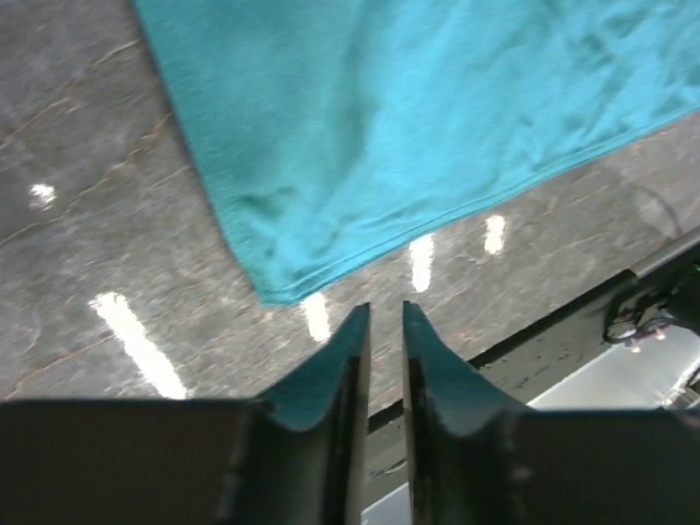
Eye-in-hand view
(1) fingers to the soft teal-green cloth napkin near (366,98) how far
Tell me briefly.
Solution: approx 75 mm
